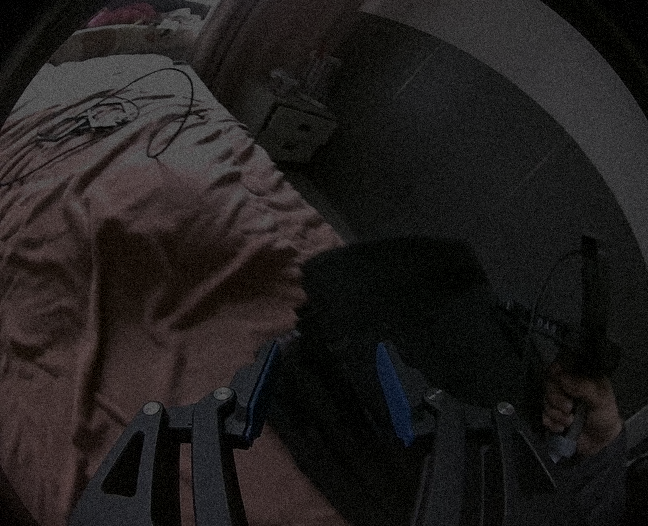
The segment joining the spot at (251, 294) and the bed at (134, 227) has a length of 13.8 centimetres.
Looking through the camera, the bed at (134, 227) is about 17.1 centimetres away.
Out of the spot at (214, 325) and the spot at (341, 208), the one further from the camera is the spot at (341, 208).
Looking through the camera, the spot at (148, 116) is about 28.8 centimetres away.
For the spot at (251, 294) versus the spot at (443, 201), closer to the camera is the spot at (251, 294).
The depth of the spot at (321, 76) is 96.4 centimetres.
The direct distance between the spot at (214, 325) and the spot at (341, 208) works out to 114.7 centimetres.
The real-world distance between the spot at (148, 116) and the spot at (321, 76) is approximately 105.5 centimetres.
